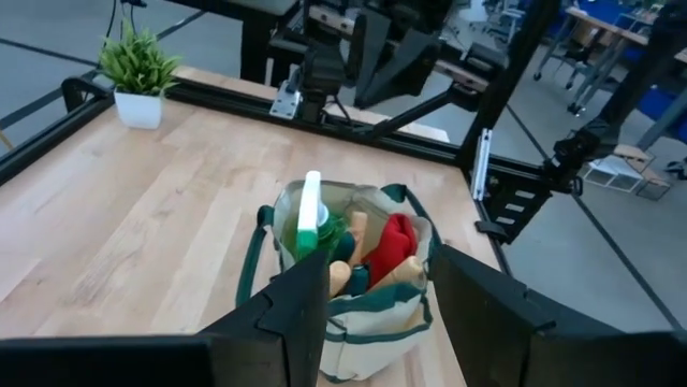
**Question:** Would a 33 cm advance of the TCP along its approach vector fall short of the red glove seen at (396, 242)? Reply YES or NO.
**Answer:** NO.

**Question:** Could you tell me how far to the left or right the red glove seen at (396, 242) is from the fingers? A rough figure will do.
**Answer:** 4 cm to the right.

